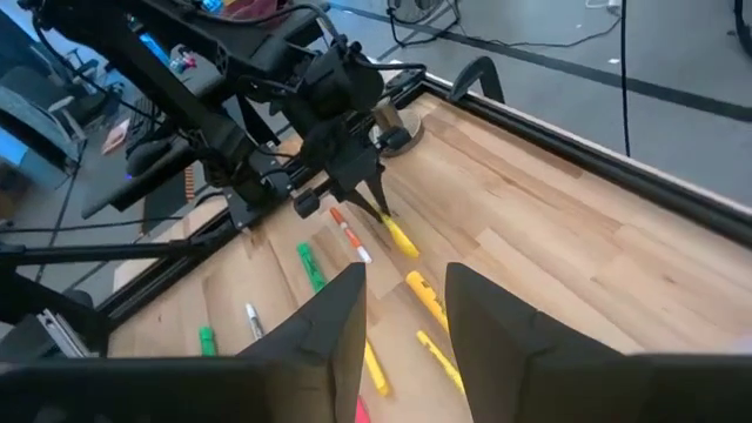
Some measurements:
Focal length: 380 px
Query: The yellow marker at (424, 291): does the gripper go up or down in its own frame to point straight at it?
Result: Down.
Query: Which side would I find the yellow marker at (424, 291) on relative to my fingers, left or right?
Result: right
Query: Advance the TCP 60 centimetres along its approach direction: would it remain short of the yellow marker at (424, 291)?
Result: No.
